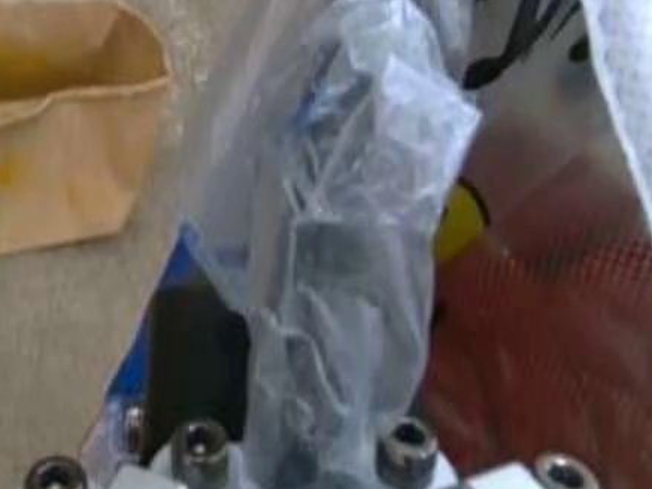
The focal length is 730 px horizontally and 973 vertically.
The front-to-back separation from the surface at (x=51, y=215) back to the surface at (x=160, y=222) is 2.7 in.
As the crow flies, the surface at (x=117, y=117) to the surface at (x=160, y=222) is 3.3 in.
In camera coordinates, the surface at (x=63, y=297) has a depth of 18.4 in.
